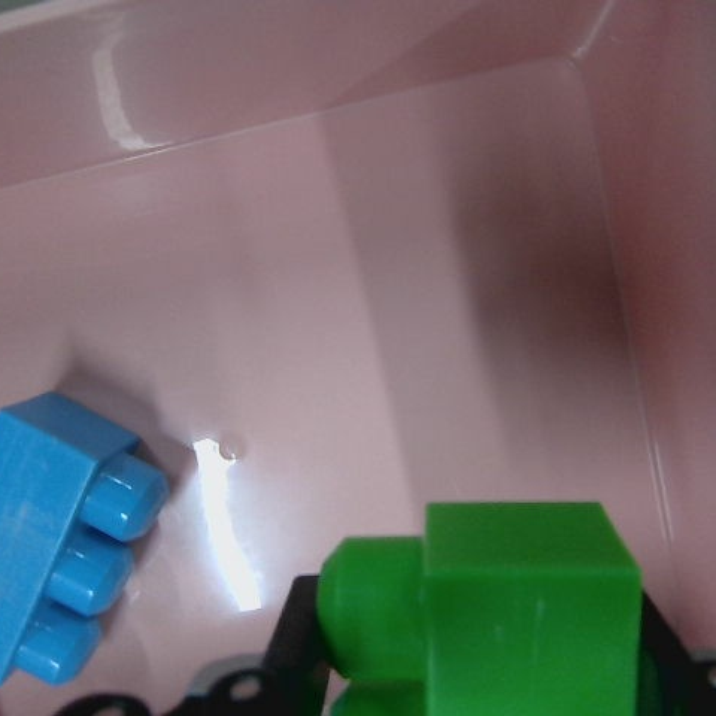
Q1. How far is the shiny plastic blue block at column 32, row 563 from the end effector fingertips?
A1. approx. 16.4 cm

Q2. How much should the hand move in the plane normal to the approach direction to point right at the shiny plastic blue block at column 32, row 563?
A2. left: 14.3 cm; down: 2.2 cm

